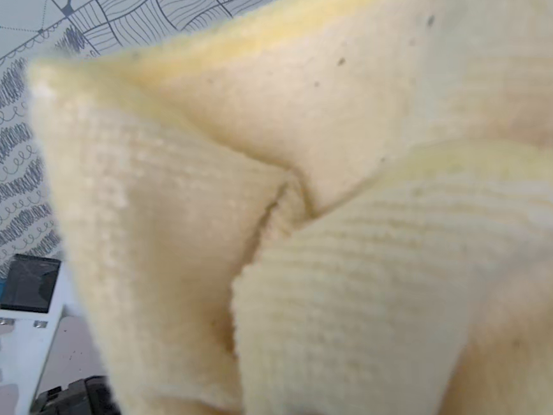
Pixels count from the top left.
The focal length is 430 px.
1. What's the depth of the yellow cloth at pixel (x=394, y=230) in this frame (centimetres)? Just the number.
5.3
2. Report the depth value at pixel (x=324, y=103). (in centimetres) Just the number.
6.9
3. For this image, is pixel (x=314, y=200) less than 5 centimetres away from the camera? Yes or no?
No.
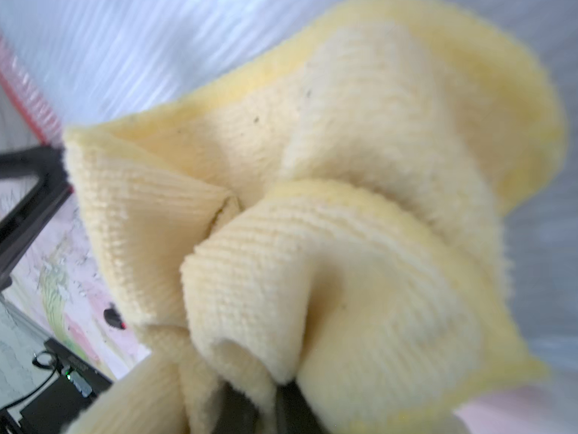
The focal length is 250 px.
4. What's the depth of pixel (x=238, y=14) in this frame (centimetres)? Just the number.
6.1
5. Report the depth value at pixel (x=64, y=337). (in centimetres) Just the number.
29.5
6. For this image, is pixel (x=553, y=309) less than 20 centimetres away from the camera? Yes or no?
Yes.
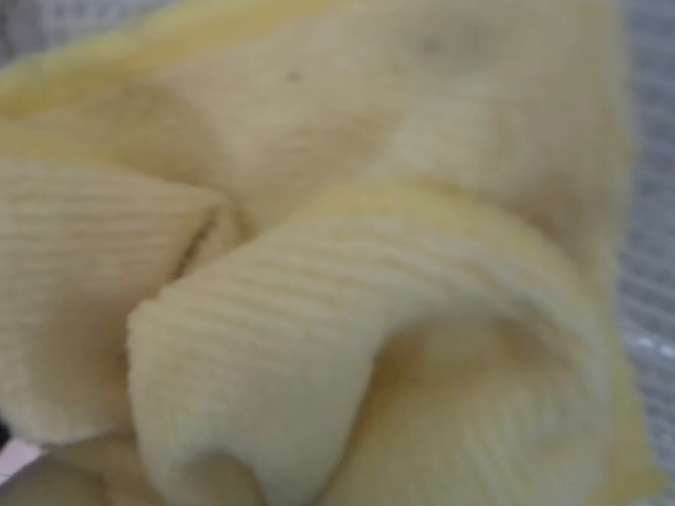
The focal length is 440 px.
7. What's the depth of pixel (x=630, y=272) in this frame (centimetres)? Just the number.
7.5
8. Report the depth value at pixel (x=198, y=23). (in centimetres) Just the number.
5.4
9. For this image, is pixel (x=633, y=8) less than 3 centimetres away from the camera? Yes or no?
No.
